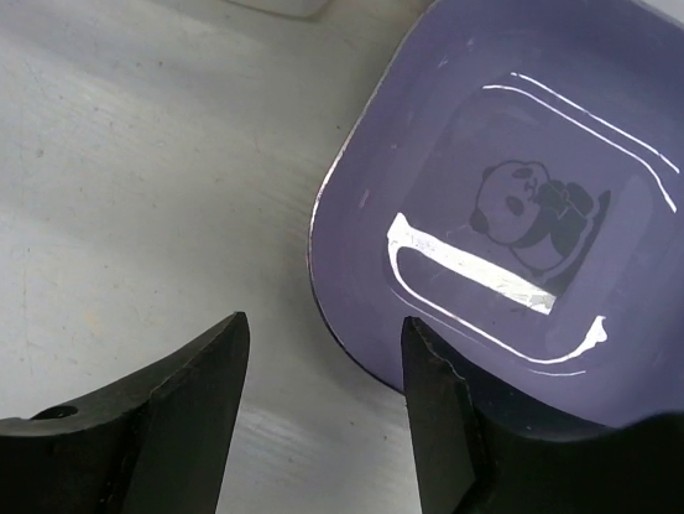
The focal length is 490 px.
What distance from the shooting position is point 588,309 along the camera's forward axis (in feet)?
0.608

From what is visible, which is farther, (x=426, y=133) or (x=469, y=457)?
(x=426, y=133)

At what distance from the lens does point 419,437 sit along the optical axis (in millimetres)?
111

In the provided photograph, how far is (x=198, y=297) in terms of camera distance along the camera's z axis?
0.189 m

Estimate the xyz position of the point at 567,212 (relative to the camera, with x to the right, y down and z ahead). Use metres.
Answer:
(0.087, -0.017, 0.186)

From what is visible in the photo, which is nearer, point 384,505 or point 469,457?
point 469,457

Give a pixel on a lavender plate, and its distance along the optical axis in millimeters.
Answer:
[542,156], 186 millimeters

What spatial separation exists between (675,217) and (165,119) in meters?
0.201

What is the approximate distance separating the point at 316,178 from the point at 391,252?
0.040 m

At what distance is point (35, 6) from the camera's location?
0.625 feet

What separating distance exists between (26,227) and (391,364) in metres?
0.153

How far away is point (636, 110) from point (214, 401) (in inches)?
7.21

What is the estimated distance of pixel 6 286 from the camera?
0.190 meters

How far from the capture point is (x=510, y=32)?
0.592ft

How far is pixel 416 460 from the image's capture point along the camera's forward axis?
0.388 feet

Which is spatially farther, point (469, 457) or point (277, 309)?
point (277, 309)

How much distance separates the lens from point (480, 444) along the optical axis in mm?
65

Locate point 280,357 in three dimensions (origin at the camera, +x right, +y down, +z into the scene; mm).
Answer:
(-24, 39, 188)
